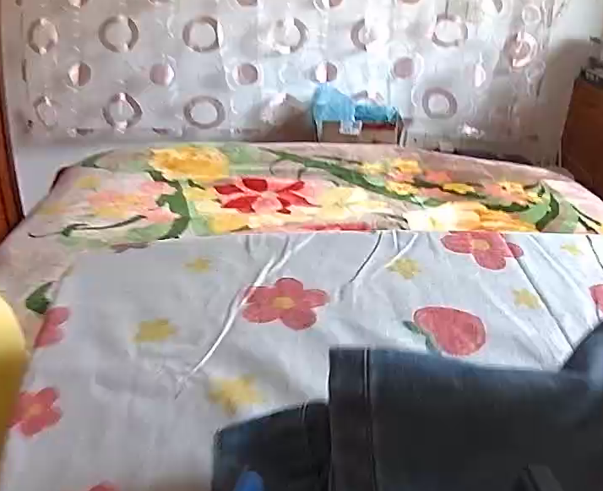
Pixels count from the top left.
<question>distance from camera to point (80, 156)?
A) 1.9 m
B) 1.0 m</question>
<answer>A)</answer>
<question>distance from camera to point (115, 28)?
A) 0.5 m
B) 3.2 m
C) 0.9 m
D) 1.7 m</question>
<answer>D)</answer>
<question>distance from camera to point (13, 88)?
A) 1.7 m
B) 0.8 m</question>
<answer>A)</answer>
